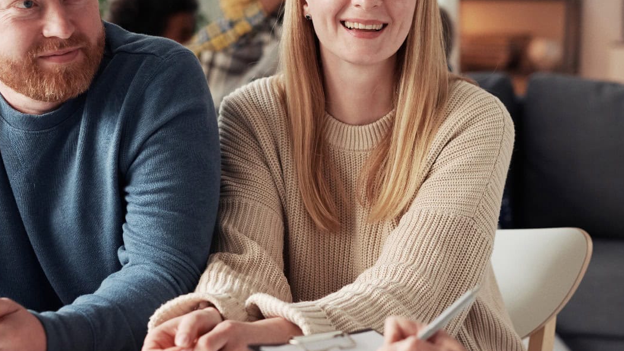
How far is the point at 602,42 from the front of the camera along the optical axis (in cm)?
632

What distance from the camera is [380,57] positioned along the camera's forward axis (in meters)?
1.42

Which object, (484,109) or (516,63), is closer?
(484,109)

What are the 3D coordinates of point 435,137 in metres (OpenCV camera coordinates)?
(0.18, -0.06, 1.38)

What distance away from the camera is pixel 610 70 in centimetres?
631

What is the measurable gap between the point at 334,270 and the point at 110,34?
481 millimetres

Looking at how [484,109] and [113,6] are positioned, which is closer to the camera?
[484,109]

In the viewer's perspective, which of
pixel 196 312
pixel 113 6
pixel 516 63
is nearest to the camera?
pixel 196 312

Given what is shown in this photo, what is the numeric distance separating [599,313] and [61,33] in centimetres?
199

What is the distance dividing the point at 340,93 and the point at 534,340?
0.57m

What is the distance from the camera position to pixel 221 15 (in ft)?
17.0

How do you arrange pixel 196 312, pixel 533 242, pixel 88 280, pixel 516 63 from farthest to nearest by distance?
pixel 516 63 → pixel 533 242 → pixel 88 280 → pixel 196 312

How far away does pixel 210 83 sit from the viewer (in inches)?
126

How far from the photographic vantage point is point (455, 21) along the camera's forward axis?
428cm

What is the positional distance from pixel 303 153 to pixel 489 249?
0.32 metres

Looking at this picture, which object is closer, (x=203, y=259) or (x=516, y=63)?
(x=203, y=259)

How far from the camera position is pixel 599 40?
6.32 metres

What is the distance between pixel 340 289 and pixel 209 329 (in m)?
0.25

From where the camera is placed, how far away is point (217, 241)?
1351 mm

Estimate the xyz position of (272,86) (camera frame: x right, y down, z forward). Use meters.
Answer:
(-0.06, -0.14, 1.51)

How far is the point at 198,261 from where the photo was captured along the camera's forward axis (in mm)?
1278

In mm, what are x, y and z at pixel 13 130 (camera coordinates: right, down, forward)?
(-401, -61, 1303)

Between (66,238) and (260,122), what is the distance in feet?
1.09
